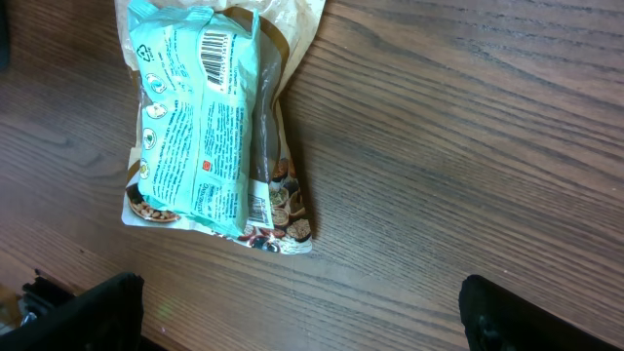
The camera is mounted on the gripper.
would 5 centimetres of forward travel leave the gripper short of the barcode at (x=219, y=54)
True or false? -> true
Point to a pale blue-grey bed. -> no pale blue-grey bed in view
